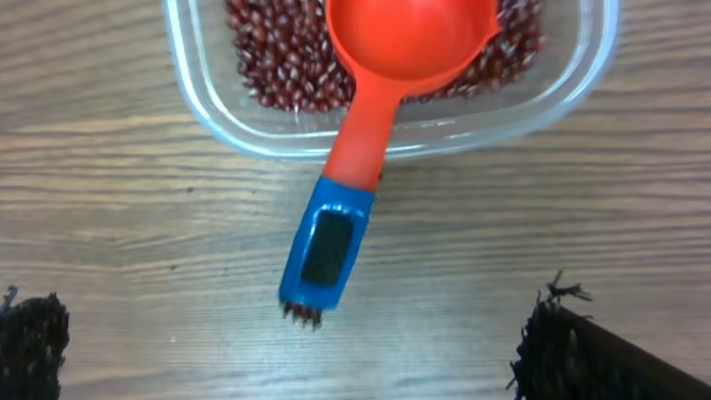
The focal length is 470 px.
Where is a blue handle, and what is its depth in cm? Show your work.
Location: (343, 202)
Opposite edges: (306, 305), (345, 187)
Apparent size = √((345 − 306)² + (305 − 187)²) = 124 px
True size ≈ 4.5 cm
Distance from the camera = focal length × true size ÷ apparent size = 470 × 4.5 ÷ 124 = 17.1 cm
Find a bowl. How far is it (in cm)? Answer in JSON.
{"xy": [453, 125], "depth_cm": 17.9}
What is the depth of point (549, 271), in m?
0.247
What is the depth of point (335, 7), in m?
0.184
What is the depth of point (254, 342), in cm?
28.6
